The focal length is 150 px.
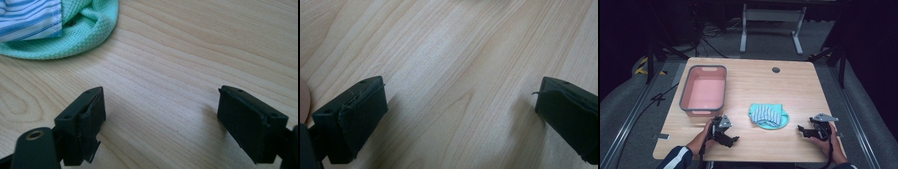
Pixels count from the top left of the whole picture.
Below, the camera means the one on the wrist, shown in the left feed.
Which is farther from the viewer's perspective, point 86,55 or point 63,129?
point 86,55

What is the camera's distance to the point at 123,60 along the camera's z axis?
12.6 centimetres

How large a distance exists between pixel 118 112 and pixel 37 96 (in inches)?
2.42

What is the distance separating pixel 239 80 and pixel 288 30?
83 mm

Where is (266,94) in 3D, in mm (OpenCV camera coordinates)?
(87, 7, 112)

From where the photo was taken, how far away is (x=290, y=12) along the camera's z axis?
15.6 cm

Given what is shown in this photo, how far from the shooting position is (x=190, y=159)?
0.090 meters

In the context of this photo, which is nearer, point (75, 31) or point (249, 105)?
point (249, 105)

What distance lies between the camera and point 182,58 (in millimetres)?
127

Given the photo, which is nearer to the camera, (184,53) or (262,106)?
(262,106)

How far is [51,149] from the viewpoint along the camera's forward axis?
50 millimetres

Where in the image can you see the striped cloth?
(28, 18)

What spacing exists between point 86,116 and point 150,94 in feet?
0.179

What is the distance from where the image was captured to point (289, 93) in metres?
0.112

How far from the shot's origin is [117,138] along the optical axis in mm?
96

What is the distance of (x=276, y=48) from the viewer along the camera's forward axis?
0.132 meters

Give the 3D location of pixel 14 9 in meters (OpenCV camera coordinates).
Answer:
(-0.109, -0.060, 0.123)

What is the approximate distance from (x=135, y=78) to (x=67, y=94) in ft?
0.167

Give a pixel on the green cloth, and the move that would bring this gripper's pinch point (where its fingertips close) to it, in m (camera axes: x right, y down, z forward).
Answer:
(84, 31), offset (-0.065, -0.053, 0.022)
